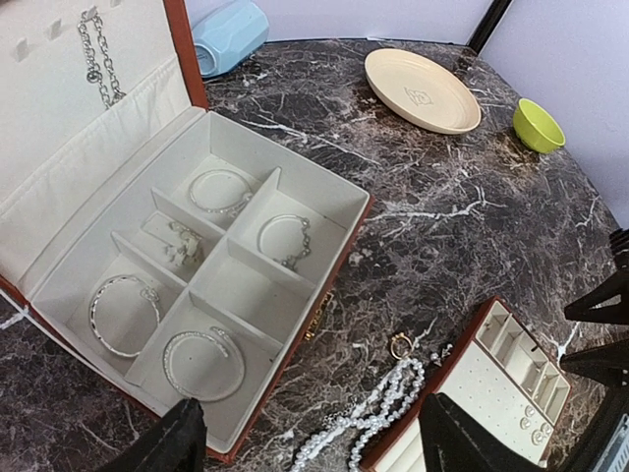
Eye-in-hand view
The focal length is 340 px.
How big is the gap between the gripper tips and the jewelry box at (175, 246)?
0.218 m.

Which way must you shift to be aligned with the box lid: left or right?
Left.

Based on the hand-eye camera, up or down to aim at the box lid?
Up.

How far is the box lid beyond where the jaws currently end, along the gripper axis?
0.132 m.

